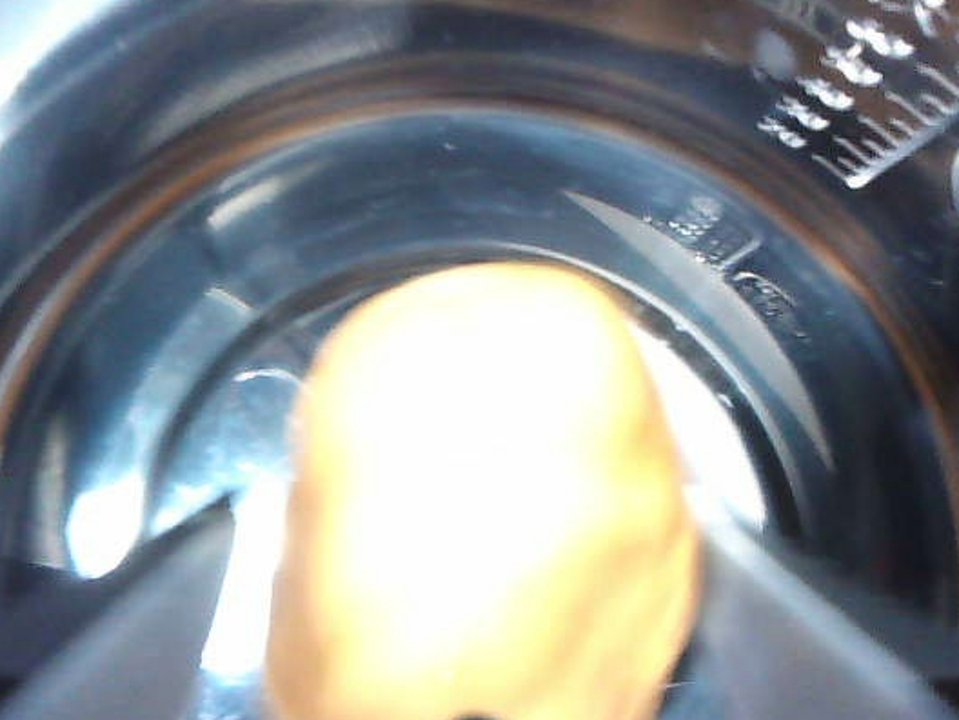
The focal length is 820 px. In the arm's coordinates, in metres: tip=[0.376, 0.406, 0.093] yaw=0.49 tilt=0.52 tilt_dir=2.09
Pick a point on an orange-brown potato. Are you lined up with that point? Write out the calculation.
Orange-brown potato: at (485, 515)
Where the gripper would land: (462, 506)
Offset right in the picture ≈ 0.004 m
Offset up in the picture ≈ 0.000 m
Picture right, in the arm's axes = (cos(yaw), sin(yaw)) = (cos(0.49), sin(0.49)) = (0.882, 0.471)
Picture up, in the arm's axes = (-sin(yaw), cos(yaw)) = (-0.471, 0.882)
Move = offset right × picture right + offset up × picture up = 0.004 × (0.882, 0.471) + 0.000 × (-0.471, 0.882) = (0.004, 0.002) m
Goal = tip + move = (0.376, 0.406) + (0.004, 0.002) = (0.380, 0.408) m
Length of the move = √(0.004² + 0.002²) = 0.004 m
Lined up (within 0.02 m)? 0.004 < 0.02, so yes
